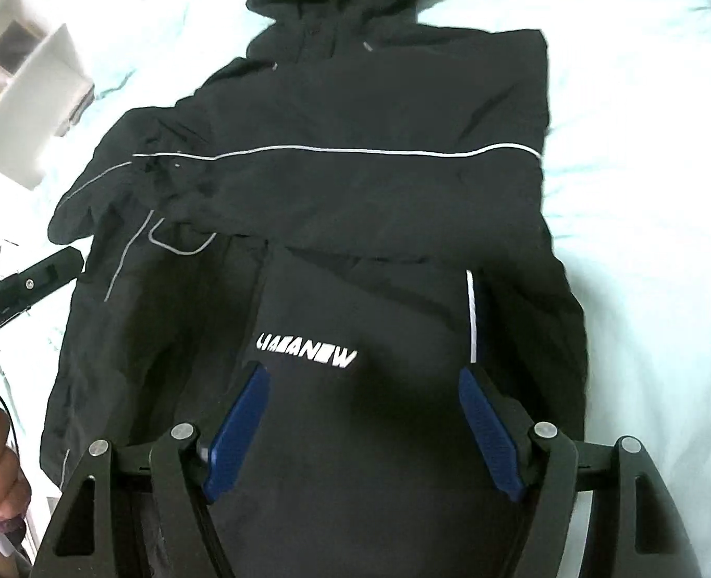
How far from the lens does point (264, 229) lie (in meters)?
0.261

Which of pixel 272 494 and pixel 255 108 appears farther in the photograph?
pixel 255 108

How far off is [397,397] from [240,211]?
0.208 metres

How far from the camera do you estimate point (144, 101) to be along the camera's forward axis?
47.5cm

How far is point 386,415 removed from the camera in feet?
0.613

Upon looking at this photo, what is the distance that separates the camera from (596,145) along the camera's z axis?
0.605 feet

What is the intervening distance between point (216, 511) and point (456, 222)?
280mm

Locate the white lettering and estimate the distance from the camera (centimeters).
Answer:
(307, 349), 21.7 centimeters

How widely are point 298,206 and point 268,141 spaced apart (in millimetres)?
95

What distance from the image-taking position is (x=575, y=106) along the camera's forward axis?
197 millimetres

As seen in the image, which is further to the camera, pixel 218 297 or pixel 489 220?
pixel 218 297

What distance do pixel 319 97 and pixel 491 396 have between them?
0.312 m

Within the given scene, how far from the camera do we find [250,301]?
0.806 ft

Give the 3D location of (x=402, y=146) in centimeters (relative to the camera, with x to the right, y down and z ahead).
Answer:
(3.6, -11.2, 23.9)

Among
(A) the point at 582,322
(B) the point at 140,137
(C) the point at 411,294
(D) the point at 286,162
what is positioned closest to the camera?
(A) the point at 582,322

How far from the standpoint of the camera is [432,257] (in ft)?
0.684

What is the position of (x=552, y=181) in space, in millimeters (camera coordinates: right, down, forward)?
(140, -77, 193)

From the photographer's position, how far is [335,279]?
0.227 meters
